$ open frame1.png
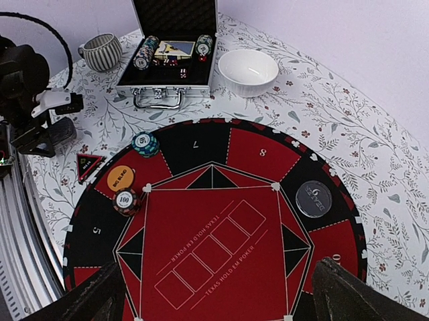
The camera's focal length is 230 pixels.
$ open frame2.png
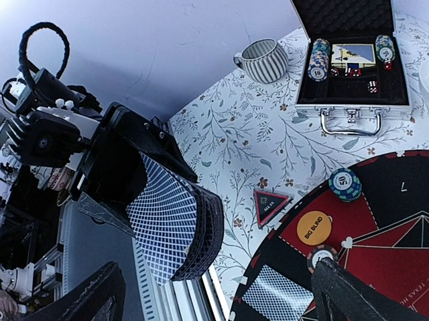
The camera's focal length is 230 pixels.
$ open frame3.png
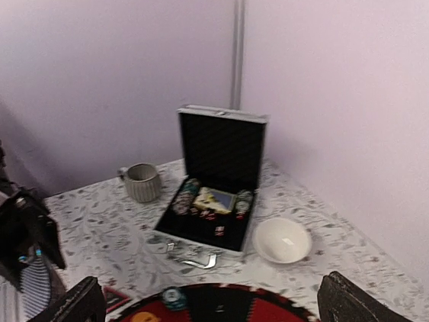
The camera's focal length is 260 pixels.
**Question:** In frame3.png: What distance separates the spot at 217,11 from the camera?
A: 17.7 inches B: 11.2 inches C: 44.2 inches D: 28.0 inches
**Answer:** D

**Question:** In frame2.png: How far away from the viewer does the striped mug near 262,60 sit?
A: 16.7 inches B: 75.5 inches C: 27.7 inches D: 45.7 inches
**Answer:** A

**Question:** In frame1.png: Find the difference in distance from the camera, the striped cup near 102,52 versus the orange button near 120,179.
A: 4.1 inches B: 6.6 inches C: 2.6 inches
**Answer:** A

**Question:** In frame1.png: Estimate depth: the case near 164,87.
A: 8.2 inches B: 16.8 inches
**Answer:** B

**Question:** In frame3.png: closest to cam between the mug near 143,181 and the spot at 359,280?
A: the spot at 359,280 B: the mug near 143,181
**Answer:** A

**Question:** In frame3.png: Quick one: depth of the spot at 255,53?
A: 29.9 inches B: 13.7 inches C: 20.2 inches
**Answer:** A

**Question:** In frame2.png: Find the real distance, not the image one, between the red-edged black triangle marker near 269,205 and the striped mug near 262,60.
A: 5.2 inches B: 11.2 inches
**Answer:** B

